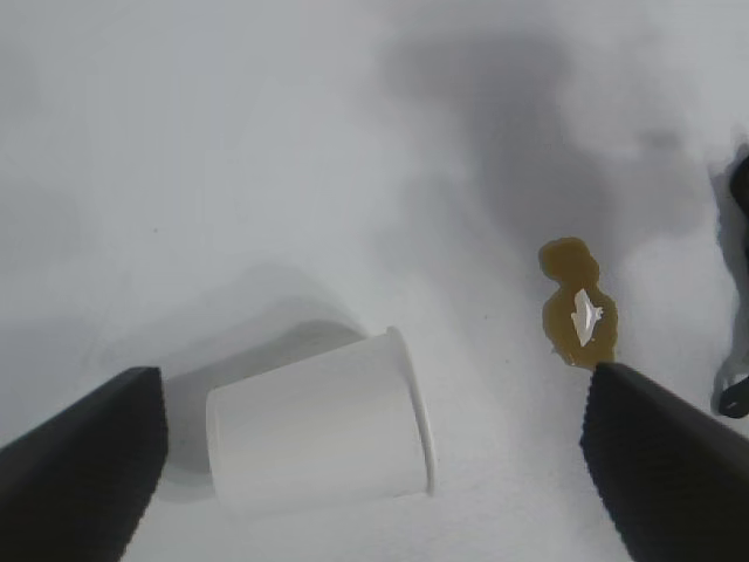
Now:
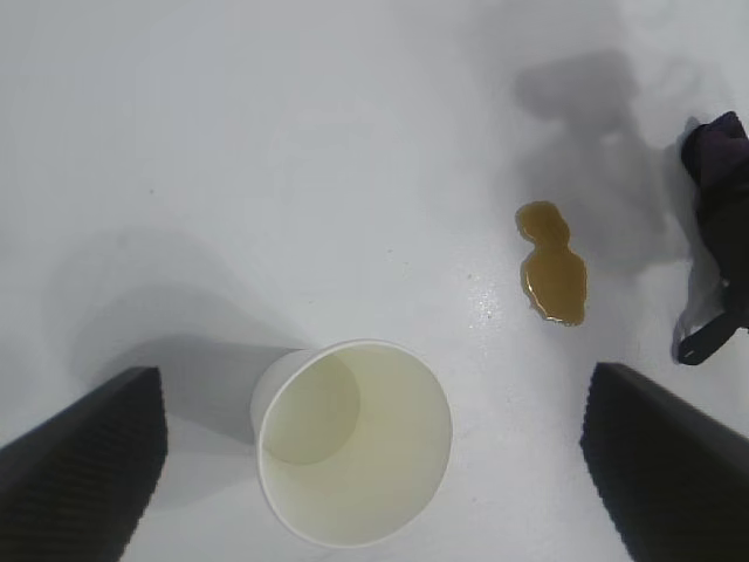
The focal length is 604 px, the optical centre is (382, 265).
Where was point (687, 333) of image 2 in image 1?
[731, 382]
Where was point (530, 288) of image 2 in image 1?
[553, 331]
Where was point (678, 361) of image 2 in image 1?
[718, 412]
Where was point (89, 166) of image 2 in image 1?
[92, 207]
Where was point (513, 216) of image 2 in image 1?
[536, 253]
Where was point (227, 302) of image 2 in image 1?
[228, 344]
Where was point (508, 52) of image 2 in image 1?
[537, 78]
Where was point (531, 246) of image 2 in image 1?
[556, 285]
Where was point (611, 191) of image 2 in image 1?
[648, 227]
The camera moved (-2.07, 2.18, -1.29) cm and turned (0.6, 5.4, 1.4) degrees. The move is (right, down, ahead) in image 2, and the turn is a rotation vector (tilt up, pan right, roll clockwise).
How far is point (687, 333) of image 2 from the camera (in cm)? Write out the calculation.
In image 1: (731, 382)
Lens distortion: small
With the camera's turn undone = (731, 382) rotated by (-0.6, -5.4, -1.4) degrees = (662, 375)
Shift in y = 375 - 333 = 42 px
Pixels from centre = 375 - 265 = 110 px
Depth = (focal length × move down - pixels from centre × move ahead) / shift = (604 × 2.18 - 110 × (-1.29)) / 42 = (1316.72 - (-141.9)) / 42 = 1458.62 / 42 = 34.7 cm
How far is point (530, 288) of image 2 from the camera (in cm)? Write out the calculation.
In image 1: (553, 331)
Lens distortion: small
With the camera's turn undone = (553, 331) rotated by (-0.6, -5.4, -1.4) degrees = (495, 332)
Shift in y = 332 - 288 = 44 px
Pixels from centre = 332 - 265 = 67 px
Depth = (focal length × move down - pixels from centre × move ahead) / shift = (604 × 2.18 - 67 × (-1.29)) / 44 = (1316.72 - (-86.43)) / 44 = 1403.15 / 44 = 31.9 cm
